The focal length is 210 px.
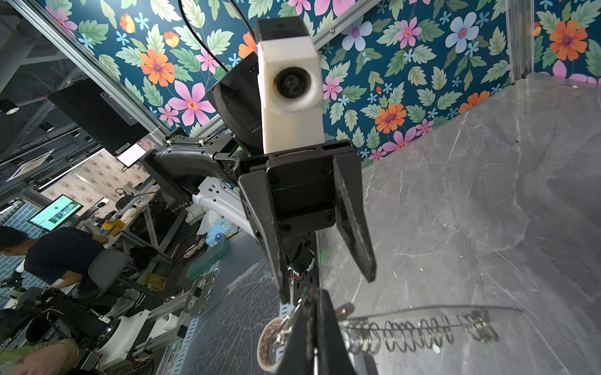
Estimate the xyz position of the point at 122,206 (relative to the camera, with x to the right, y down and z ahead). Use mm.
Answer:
(-710, 89, 776)

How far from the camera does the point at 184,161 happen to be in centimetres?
33.4

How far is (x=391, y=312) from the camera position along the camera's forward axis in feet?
1.28

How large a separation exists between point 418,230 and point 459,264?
0.330 feet

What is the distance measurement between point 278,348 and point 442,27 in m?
0.77

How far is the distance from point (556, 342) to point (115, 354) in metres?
1.16

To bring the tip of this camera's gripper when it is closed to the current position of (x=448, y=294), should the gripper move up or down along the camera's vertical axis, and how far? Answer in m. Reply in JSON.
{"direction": "down", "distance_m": 0.132}

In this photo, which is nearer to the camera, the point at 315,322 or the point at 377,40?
the point at 315,322

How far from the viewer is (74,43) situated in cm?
54.2

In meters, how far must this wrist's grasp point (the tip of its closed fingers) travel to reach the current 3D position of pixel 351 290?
0.41

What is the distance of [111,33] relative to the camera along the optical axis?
547 mm

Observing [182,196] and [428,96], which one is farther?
[428,96]

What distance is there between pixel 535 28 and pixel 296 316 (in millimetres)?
854

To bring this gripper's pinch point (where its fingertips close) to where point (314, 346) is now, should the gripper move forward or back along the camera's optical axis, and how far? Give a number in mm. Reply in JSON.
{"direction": "back", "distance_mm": 29}

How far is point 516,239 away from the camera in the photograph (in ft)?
1.18

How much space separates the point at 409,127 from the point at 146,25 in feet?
2.66

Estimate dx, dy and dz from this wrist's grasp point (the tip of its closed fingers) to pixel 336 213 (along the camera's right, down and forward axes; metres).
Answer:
(0.020, -0.024, 0.085)

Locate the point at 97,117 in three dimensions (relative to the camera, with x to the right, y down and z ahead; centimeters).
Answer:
(-69.6, -19.0, 67.3)

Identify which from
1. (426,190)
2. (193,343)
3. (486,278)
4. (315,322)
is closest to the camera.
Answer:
(315,322)

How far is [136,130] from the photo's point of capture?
2.465 feet

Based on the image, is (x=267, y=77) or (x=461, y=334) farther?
(x=461, y=334)

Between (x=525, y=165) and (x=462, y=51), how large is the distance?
0.37 m

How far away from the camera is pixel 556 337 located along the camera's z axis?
268mm

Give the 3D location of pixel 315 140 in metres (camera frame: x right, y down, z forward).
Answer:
(0.001, -0.031, 0.175)

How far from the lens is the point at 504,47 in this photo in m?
0.61

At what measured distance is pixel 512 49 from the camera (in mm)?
603

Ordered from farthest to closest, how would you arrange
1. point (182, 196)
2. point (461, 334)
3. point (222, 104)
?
1. point (182, 196)
2. point (461, 334)
3. point (222, 104)
